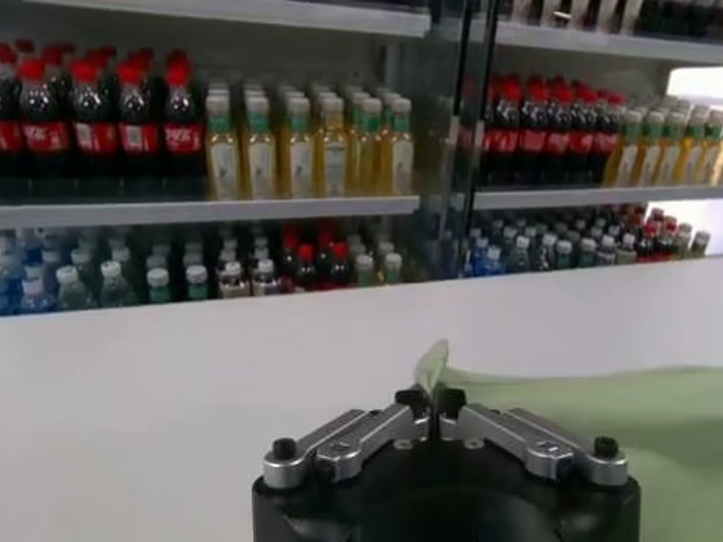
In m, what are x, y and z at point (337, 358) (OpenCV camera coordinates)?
(-0.020, 0.076, 0.425)

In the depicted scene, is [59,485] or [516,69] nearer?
[59,485]

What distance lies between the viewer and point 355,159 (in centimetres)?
102.5

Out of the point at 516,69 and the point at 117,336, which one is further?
the point at 516,69

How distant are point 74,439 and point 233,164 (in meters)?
0.699

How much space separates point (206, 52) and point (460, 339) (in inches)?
39.23

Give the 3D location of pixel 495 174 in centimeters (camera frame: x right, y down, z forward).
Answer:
(32.0, -22.9, 112.9)

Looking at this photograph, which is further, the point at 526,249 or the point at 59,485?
the point at 526,249

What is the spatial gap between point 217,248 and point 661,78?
58.84 inches

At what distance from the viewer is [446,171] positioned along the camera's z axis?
974mm

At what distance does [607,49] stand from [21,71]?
1148mm

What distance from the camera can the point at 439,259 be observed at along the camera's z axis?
1060 mm

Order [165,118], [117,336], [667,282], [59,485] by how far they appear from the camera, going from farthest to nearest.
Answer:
[165,118], [667,282], [117,336], [59,485]

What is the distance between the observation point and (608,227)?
53.78 inches

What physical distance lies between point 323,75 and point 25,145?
660mm

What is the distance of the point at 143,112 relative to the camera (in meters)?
0.884

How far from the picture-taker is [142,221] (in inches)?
36.76

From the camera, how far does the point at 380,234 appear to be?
1.239 meters

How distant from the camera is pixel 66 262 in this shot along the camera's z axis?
106.6cm

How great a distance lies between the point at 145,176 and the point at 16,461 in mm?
708

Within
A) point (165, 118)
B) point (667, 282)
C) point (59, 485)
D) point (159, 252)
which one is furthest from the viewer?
point (159, 252)

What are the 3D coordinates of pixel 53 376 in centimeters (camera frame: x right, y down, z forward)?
(-23.8, 8.2, 39.4)

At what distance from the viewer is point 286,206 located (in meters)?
0.990
